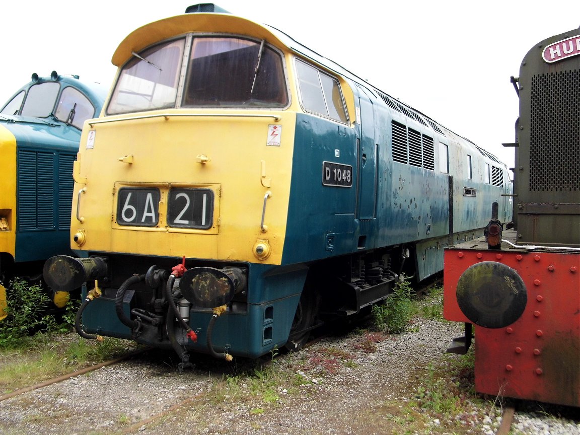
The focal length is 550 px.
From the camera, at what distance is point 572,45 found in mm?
4320

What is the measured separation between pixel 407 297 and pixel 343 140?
10.6 ft

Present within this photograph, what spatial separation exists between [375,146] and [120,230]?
2.85m

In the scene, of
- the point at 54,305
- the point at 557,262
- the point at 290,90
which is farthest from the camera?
the point at 54,305

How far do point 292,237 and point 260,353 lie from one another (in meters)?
0.99

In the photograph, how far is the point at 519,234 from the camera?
4516mm

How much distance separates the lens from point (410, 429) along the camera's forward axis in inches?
146

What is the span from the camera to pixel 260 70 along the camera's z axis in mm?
4738

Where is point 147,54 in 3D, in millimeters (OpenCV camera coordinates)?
(-1353, -1549, 5219)

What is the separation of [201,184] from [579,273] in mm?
2887

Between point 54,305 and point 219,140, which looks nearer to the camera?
point 219,140

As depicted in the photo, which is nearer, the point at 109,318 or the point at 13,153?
the point at 109,318

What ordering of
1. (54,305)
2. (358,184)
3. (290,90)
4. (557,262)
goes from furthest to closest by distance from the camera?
(54,305)
(358,184)
(290,90)
(557,262)

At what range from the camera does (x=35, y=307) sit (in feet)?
19.1

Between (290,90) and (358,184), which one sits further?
(358,184)

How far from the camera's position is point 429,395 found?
4.29 m

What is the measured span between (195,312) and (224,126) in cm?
156

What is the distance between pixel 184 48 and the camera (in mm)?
4922

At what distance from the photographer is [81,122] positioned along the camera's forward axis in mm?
7160

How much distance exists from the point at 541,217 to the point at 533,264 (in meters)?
0.70

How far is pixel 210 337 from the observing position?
4316 millimetres

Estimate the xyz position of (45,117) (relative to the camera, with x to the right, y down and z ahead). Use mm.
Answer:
(-3227, -1326, 7270)

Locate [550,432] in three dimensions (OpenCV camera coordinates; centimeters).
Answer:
(172, 142, 363)
